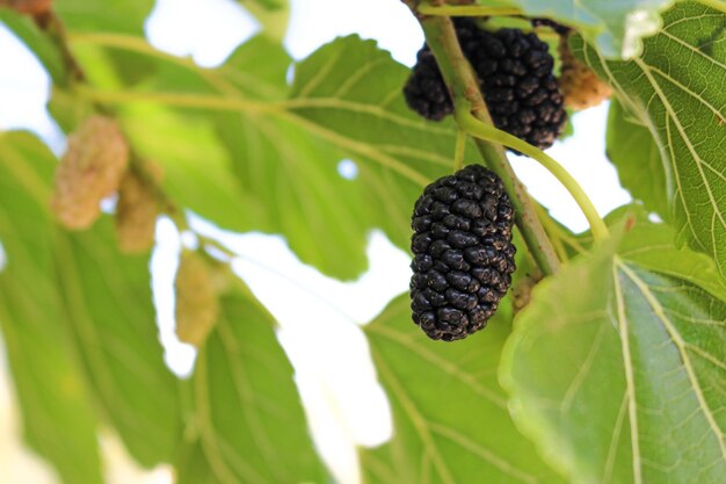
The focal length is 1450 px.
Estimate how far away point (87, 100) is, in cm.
29.7
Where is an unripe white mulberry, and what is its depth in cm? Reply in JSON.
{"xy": [89, 172], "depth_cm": 27.7}
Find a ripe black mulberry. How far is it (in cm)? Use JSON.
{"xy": [462, 253], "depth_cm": 20.8}
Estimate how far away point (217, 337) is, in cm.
31.2
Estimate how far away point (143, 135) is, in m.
0.356
